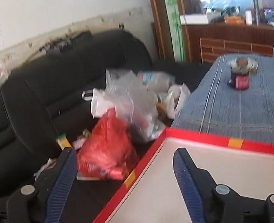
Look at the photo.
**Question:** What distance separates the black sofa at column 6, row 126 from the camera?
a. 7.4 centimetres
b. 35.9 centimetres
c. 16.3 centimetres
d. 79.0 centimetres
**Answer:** d. 79.0 centimetres

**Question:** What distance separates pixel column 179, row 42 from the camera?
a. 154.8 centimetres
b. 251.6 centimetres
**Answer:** a. 154.8 centimetres

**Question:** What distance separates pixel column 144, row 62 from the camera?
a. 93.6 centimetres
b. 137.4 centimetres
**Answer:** b. 137.4 centimetres

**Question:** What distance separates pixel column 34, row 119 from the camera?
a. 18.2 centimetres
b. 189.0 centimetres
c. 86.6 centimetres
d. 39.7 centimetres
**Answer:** c. 86.6 centimetres

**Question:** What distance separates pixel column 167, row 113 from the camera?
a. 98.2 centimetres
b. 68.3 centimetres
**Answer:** a. 98.2 centimetres

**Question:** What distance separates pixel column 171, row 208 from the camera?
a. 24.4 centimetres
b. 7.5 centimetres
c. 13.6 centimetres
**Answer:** a. 24.4 centimetres

